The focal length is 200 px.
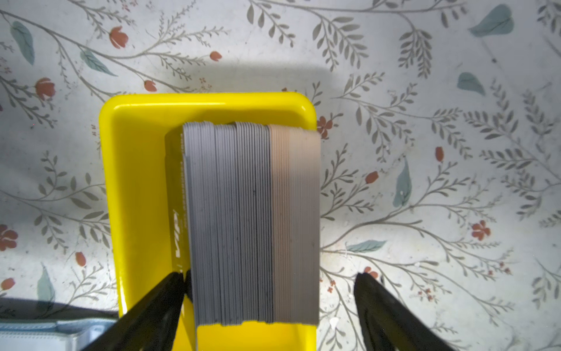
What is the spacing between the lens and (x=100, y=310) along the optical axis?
13.4 centimetres

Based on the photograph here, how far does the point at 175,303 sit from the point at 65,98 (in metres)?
0.133

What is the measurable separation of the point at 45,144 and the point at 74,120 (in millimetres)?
23

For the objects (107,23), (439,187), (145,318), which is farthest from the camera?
(439,187)

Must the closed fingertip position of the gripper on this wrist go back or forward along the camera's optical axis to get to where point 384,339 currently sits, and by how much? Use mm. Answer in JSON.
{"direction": "back", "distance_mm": 18}

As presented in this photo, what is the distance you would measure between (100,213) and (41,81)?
8.2 cm

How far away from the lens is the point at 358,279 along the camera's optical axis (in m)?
0.091

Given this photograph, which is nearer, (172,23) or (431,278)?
(172,23)

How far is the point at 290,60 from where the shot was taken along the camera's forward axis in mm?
126

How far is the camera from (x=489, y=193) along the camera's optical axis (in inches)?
5.59

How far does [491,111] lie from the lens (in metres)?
0.136

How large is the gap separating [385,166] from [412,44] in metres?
0.077

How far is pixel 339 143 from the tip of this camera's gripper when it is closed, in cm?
9.1

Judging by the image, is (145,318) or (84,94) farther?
(84,94)

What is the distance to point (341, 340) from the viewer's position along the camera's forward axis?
0.147 m

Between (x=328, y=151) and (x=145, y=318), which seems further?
(x=328, y=151)

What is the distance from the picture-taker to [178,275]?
0.092 m

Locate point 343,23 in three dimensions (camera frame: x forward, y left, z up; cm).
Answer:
(12.6, -4.6, 8.9)

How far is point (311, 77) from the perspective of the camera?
5.03 inches

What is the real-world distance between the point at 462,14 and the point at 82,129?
25.5cm

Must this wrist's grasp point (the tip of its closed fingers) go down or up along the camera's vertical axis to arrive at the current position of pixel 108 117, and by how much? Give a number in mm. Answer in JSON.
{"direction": "up", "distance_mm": 72}

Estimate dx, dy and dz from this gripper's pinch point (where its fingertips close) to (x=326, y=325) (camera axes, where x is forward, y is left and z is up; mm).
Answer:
(50, -40, -55)

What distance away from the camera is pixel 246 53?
124 mm

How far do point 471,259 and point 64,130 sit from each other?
0.292 meters

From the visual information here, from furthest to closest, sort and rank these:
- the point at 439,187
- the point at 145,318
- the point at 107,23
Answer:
the point at 439,187 > the point at 107,23 > the point at 145,318

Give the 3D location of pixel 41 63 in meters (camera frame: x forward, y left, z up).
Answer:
(0.118, 0.140, 0.061)

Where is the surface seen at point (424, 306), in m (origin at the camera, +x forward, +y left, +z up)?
(0.148, -0.115, -0.094)
